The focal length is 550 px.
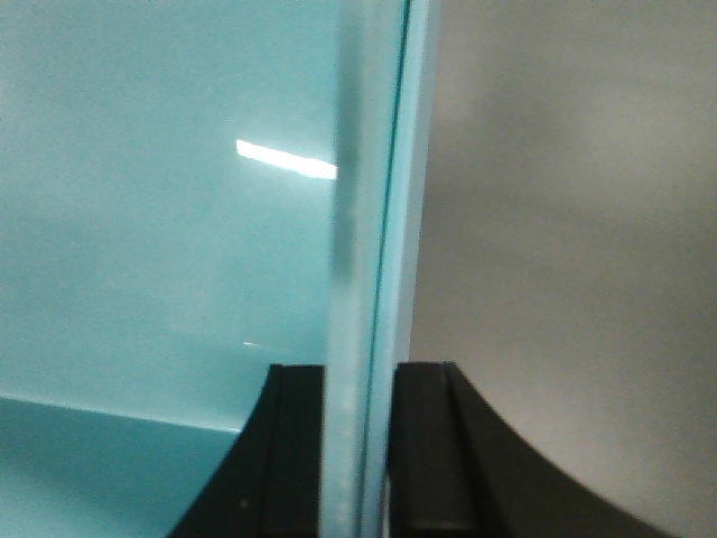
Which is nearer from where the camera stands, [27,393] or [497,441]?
[497,441]

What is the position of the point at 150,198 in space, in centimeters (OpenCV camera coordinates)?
(-7.7, -1.9, 20.7)

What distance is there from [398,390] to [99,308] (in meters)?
0.16

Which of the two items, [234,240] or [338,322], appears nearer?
[338,322]

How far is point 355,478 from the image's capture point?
8.9 cm

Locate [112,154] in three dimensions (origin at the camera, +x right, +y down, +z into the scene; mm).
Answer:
(-90, -36, 204)

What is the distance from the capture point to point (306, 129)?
0.660 ft

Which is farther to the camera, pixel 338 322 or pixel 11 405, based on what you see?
pixel 11 405

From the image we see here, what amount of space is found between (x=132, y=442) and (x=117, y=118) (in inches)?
4.91

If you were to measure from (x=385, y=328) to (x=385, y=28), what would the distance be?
0.06 meters

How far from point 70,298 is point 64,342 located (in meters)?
0.02

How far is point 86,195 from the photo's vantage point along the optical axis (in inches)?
8.10

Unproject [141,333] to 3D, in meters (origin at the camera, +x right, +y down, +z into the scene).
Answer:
(-0.084, 0.032, 0.217)

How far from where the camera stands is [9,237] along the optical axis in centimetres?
20.9

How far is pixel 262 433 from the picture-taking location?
0.289 feet

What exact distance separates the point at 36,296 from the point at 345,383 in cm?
17.3

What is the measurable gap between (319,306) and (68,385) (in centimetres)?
10.5

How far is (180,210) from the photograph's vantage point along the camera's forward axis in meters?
0.21

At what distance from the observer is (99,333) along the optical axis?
21.6cm

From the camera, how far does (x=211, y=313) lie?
0.21 metres

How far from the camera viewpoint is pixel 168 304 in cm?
21.4
